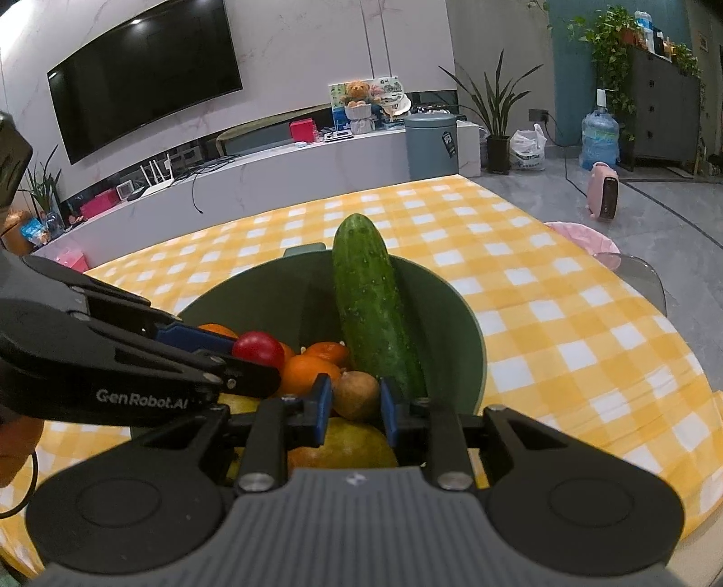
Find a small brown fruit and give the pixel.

356,395

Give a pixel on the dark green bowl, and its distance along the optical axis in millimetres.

457,316, 184 millimeters

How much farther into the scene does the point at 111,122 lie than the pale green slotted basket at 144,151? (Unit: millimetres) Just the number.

not in frame

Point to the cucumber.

371,307

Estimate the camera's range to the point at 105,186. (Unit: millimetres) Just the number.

1682

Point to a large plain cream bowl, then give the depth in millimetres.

not in the image

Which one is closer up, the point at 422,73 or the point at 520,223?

point at 520,223

